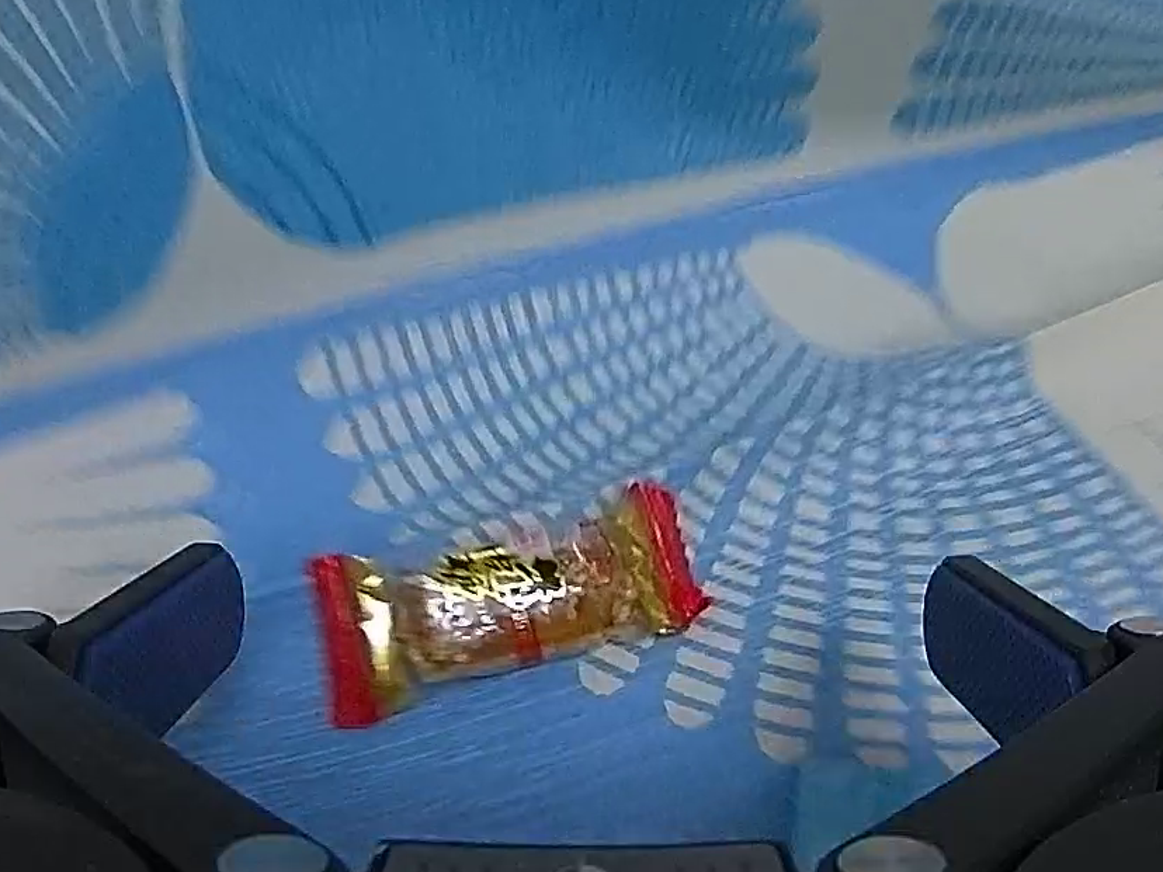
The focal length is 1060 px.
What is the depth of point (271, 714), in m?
0.167
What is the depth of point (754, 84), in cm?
22.4
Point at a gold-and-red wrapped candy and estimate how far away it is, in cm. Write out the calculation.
Position in the image: (510, 608)
Edge pixels: (324, 646), (689, 559)
Size in pixels = sqrt((689 - 324)**2 + (646 - 559)**2) = 375 px
Actual size ~ 6.6 cm
Depth = focal length * actual size / size in pixels = 1060 * 6.6 / 375 = 18.7 cm
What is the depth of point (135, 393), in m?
0.205
